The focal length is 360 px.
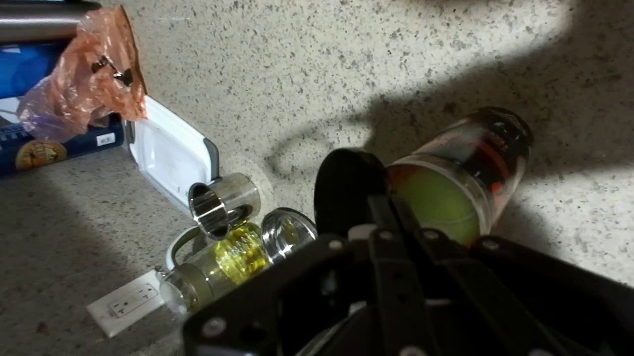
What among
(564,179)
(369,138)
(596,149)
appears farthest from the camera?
(369,138)

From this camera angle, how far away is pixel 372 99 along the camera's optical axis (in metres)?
0.449

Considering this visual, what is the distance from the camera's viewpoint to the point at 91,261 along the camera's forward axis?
0.632 m

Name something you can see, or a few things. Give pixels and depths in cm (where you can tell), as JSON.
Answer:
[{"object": "can", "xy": [436, 202], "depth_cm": 19.6}, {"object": "lid", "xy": [346, 190]}]

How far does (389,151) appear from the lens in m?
0.460

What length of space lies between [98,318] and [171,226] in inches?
8.52

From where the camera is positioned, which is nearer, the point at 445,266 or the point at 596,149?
the point at 445,266

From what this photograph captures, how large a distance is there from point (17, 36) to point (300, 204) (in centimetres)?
58.9

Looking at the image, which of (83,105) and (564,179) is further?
(83,105)

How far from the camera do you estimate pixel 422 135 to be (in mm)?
426

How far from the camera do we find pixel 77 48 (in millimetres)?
684

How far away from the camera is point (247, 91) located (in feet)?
1.868

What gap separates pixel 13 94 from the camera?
768 mm

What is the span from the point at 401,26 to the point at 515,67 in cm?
12.5

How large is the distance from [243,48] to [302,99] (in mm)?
127

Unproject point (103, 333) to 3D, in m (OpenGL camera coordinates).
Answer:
(-0.321, -0.231, -0.540)

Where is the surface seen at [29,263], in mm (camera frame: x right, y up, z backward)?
(-481, -142, -603)

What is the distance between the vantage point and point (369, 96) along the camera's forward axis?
449mm
